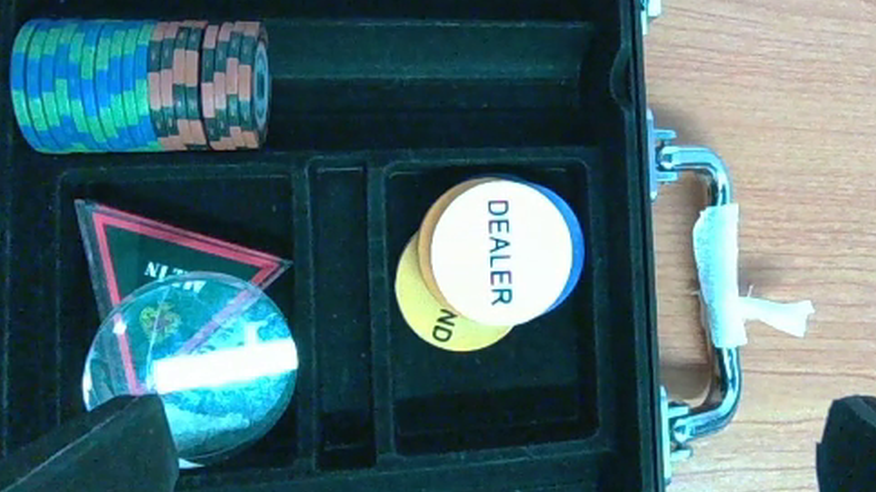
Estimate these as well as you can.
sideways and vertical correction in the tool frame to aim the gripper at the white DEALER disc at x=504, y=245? 3 millimetres right / 44 millimetres down.
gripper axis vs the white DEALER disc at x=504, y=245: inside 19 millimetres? No.
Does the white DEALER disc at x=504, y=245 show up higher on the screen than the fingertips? Yes.
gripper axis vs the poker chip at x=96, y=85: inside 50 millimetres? No.
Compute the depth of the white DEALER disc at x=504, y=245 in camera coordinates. 232 millimetres.
